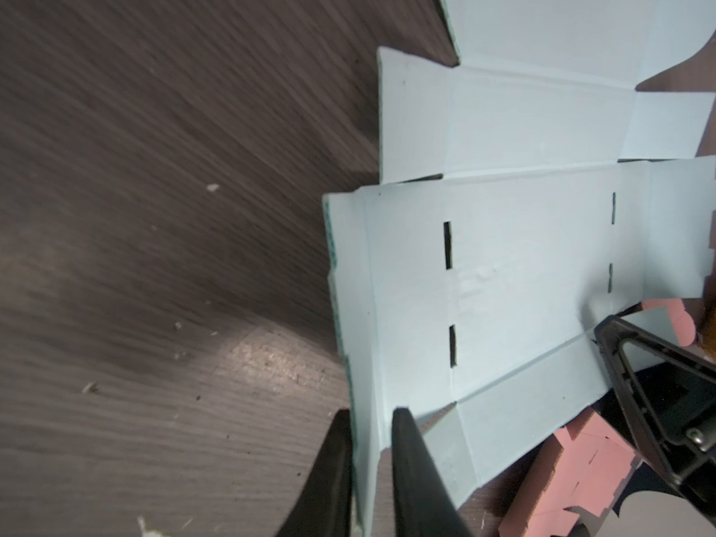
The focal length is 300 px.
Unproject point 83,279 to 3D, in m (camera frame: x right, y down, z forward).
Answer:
(-0.073, 0.002, 0.083)

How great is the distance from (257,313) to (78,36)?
8.0cm

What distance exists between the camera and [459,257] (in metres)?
0.130

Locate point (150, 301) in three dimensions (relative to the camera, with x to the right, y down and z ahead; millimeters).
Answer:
(-62, 9, 92)

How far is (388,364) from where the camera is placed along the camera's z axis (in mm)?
130

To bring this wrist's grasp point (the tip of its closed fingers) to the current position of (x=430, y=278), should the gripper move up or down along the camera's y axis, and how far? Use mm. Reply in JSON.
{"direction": "up", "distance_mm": 43}

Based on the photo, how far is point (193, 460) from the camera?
117mm

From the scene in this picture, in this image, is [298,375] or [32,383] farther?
[298,375]

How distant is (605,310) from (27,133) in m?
0.279

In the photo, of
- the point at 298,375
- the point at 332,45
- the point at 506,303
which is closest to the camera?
the point at 332,45

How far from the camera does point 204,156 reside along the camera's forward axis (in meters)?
0.086

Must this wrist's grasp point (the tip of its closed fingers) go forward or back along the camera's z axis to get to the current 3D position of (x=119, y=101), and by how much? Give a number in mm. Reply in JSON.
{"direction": "back", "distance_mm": 22}

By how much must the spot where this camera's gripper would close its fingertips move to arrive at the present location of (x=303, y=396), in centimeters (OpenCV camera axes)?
(-2.6, 0.3, 3.5)

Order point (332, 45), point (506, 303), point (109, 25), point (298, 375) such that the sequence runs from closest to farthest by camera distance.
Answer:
point (109, 25)
point (332, 45)
point (298, 375)
point (506, 303)

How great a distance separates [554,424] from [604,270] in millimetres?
96

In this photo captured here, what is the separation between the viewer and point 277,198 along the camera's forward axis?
0.099 metres

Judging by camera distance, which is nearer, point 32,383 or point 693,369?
point 32,383

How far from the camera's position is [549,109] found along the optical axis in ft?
0.426

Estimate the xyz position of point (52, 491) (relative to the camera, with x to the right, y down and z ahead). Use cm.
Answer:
(-9.3, 6.3, 9.8)

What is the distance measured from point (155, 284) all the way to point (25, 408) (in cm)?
4.4

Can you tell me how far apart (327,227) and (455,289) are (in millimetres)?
65

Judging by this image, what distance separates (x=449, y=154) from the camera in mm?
115

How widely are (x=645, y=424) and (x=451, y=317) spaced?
140 mm

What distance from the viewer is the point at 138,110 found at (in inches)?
3.00

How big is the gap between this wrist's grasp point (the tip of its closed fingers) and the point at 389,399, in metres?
0.041

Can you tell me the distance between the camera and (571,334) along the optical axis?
0.187 meters
